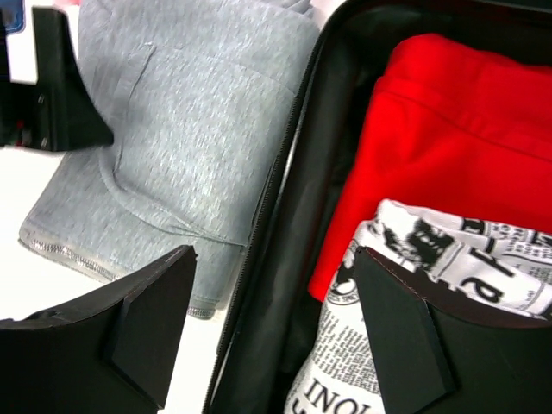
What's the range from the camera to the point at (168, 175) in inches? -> 11.8 inches
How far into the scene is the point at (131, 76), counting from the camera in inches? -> 12.4 inches
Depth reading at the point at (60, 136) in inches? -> 9.7 inches
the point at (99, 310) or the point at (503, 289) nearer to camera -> the point at (99, 310)
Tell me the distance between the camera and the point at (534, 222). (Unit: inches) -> 9.9 inches
